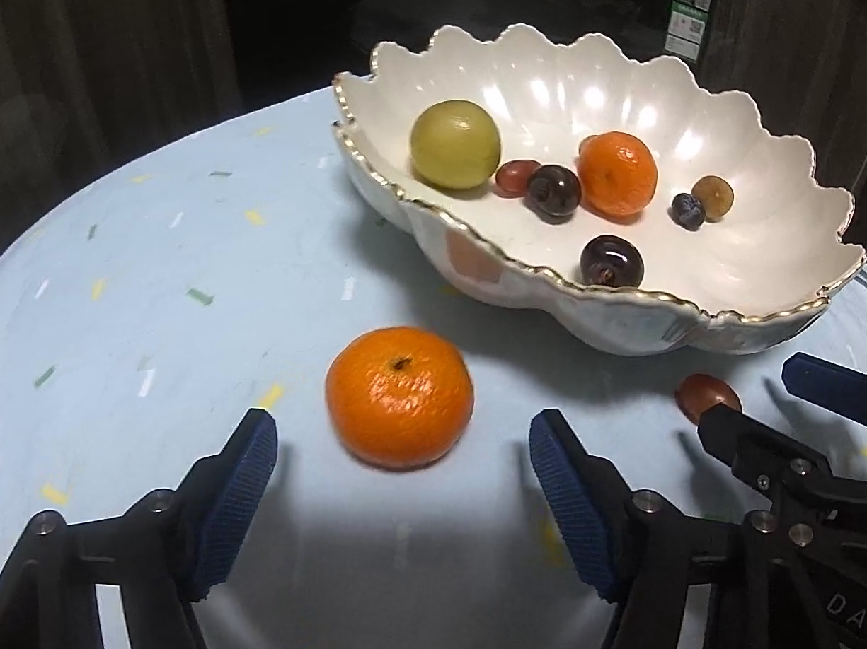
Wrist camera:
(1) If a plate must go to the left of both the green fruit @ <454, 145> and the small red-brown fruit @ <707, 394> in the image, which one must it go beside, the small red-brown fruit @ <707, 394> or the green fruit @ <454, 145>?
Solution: the green fruit
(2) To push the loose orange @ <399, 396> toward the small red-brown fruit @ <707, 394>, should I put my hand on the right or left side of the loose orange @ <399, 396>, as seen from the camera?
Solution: left
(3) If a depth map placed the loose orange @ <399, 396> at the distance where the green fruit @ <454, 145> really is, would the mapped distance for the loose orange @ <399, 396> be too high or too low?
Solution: too high
